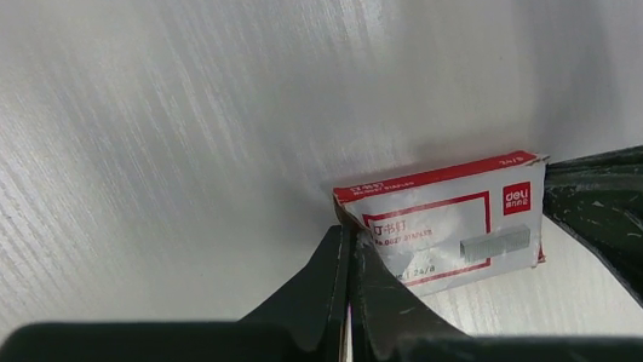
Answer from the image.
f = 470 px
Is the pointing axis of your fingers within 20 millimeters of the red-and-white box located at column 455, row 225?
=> No
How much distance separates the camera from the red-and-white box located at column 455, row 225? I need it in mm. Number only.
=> 144
